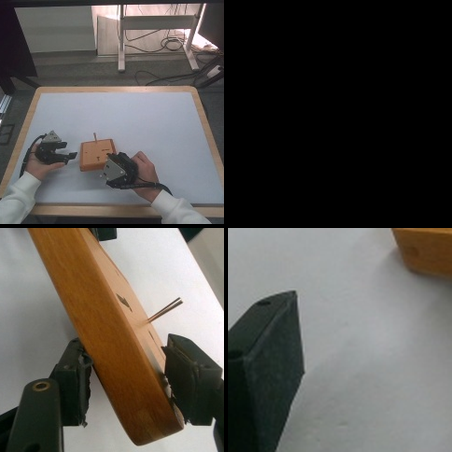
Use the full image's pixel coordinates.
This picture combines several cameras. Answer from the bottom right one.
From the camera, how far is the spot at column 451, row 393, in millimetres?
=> The depth is 124 mm.
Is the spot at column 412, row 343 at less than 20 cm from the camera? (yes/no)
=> yes
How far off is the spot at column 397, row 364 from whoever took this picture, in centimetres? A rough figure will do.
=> 13 cm from the camera.
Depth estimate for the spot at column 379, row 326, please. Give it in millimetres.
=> Close to 135 mm.
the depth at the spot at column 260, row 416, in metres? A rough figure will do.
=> About 0.08 m.
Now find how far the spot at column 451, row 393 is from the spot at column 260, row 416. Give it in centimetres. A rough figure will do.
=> 7 cm
